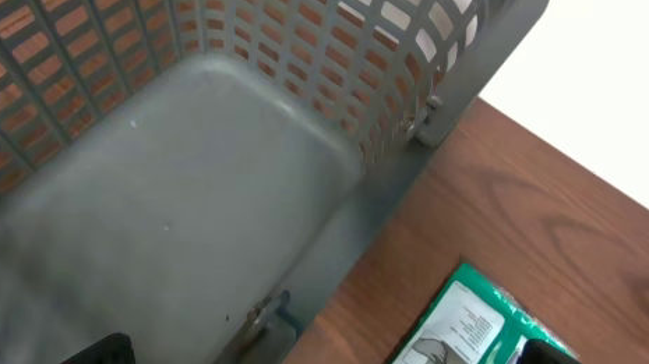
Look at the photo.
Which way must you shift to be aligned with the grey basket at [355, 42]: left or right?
From what I can see, right.
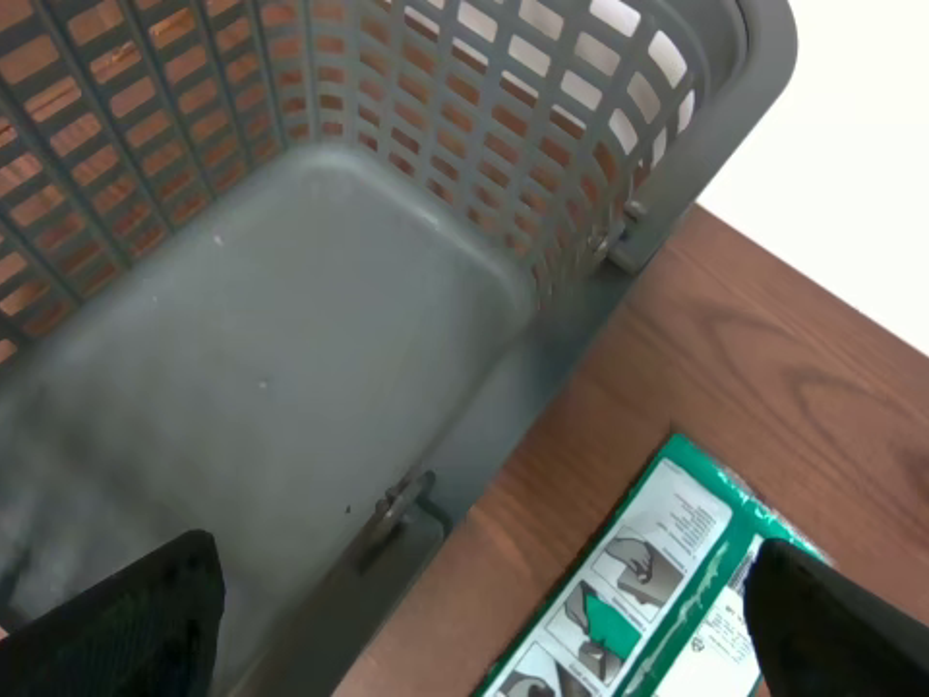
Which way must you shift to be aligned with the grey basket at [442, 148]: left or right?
From what I can see, left.
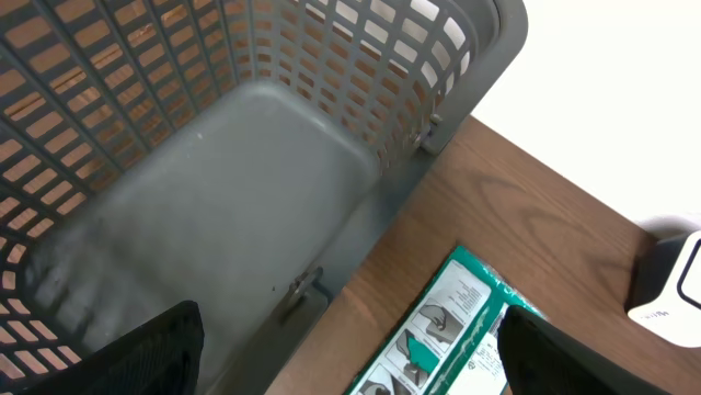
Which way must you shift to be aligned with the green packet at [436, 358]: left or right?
From what I can see, right.
